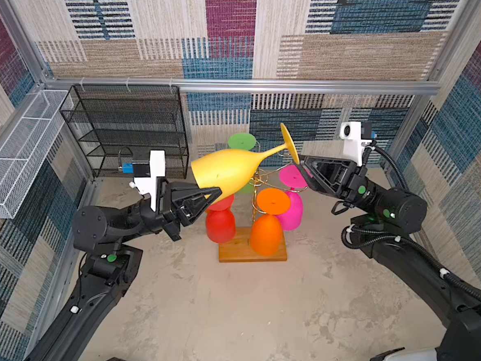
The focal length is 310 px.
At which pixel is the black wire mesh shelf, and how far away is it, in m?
(104, 123), 1.099 m
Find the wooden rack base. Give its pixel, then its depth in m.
(239, 249), 0.993 m
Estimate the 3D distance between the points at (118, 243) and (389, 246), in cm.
47.0
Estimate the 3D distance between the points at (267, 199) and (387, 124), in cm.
71.0
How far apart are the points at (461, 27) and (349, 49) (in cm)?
28.5
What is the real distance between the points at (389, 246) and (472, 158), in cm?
50.2
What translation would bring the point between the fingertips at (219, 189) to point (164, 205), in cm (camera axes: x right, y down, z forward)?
-8.4, 2.6, -3.2
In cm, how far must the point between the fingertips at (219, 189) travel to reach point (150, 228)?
13.2
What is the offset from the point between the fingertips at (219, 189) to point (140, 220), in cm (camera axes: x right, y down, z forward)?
-12.8, 5.0, -0.6
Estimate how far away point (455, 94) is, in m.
0.895
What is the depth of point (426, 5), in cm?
82.3
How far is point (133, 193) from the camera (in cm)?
116.8
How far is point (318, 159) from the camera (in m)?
0.531
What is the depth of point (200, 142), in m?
1.168
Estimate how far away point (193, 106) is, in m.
1.063
